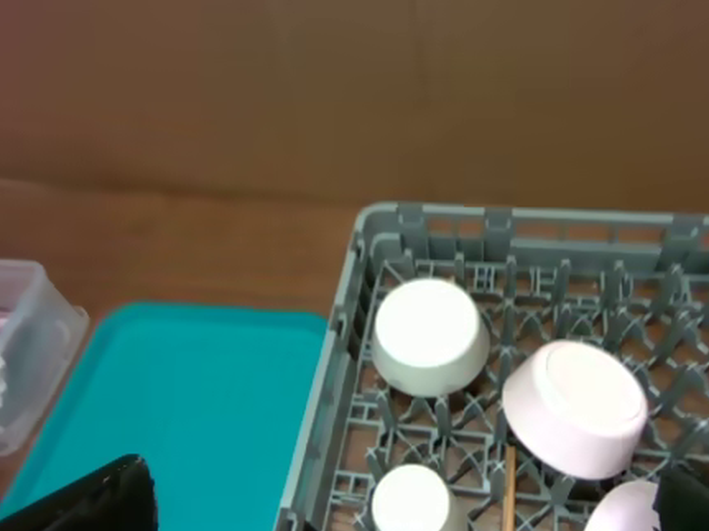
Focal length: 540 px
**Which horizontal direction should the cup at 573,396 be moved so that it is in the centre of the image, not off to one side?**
left

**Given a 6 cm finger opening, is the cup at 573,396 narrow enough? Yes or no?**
no

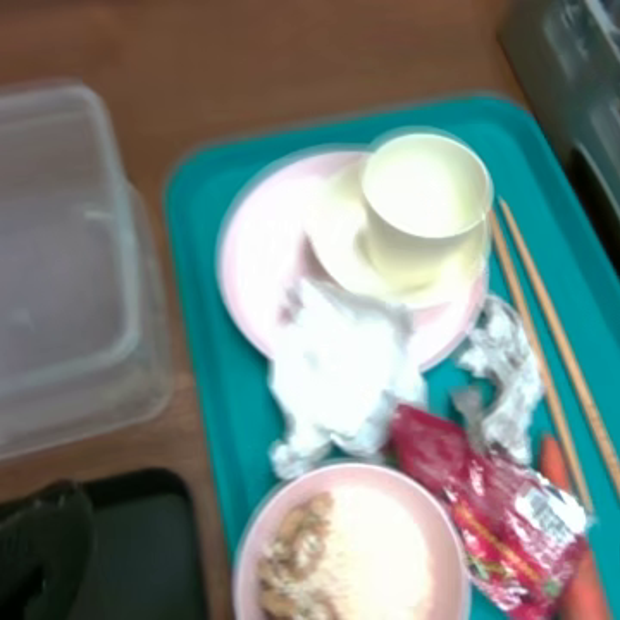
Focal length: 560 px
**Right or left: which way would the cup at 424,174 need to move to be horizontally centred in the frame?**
left

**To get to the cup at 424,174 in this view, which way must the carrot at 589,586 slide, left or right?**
left

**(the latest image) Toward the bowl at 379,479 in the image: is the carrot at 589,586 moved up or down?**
up

